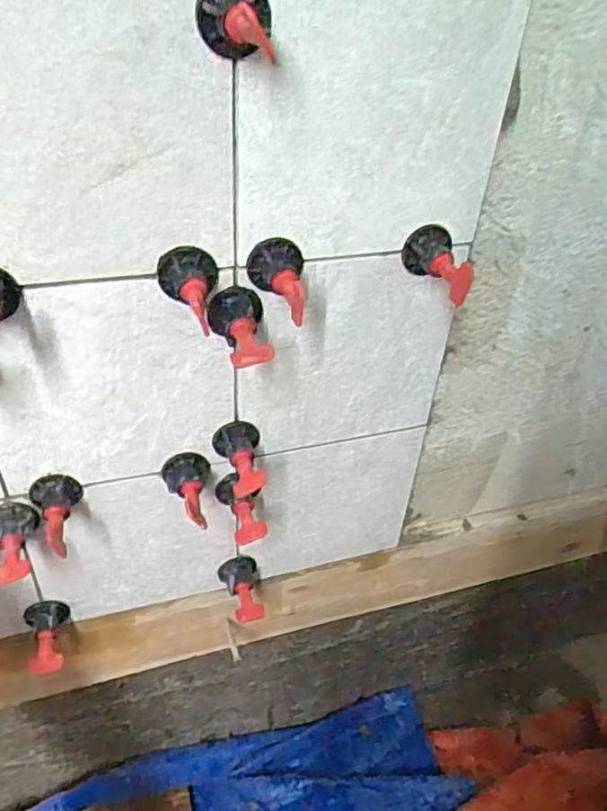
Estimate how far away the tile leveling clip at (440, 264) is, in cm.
37.1
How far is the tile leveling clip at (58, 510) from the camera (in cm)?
40.8
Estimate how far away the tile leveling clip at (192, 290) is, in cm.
33.6
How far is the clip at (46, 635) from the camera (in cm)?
47.9
